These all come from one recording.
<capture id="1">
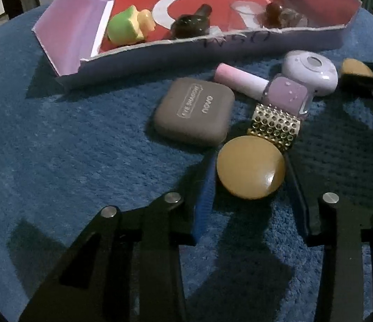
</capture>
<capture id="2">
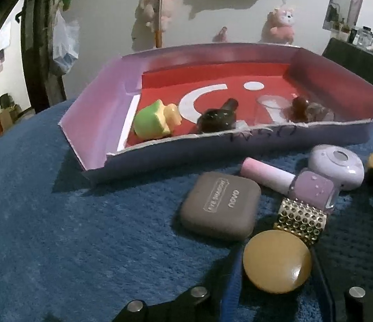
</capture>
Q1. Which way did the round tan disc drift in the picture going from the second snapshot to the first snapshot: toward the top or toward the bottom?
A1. Toward the top.

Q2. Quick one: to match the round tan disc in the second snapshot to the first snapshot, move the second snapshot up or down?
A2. Up.

